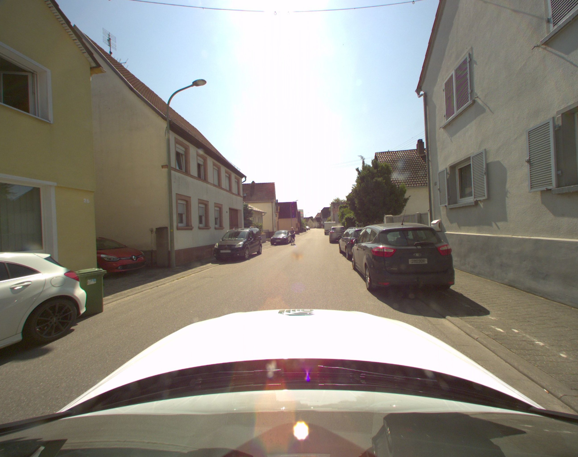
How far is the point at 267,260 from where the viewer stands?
440 inches

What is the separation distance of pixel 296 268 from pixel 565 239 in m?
6.63

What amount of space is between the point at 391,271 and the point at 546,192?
9.71ft

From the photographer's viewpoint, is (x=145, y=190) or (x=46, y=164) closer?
(x=46, y=164)

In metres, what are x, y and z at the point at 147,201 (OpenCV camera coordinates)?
(-6.78, -1.19, 10.06)

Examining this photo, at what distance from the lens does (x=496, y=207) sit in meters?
5.04

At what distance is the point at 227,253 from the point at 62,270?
7.69 m

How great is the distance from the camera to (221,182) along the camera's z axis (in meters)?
15.5

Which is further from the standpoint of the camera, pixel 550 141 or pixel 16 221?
pixel 16 221

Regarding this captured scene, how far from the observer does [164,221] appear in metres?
9.94

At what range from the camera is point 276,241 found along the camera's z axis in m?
22.7

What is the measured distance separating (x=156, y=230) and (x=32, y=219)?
4395 mm

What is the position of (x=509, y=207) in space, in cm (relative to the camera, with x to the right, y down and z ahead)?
(467, -42, 466)

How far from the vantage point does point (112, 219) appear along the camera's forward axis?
33.8 ft

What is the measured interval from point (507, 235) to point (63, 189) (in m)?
10.9

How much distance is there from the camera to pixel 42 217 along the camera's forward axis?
18.4 feet

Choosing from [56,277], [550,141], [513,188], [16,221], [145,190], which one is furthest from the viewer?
[145,190]

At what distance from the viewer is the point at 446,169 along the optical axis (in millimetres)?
6952

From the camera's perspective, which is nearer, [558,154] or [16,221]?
[558,154]

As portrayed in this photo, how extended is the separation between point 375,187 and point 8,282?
17.8 metres

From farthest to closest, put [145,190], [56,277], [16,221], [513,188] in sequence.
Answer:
[145,190]
[16,221]
[513,188]
[56,277]

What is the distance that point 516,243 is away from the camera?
4469 mm

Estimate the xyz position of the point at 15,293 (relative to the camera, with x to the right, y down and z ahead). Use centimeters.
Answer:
(-379, 90, 295)
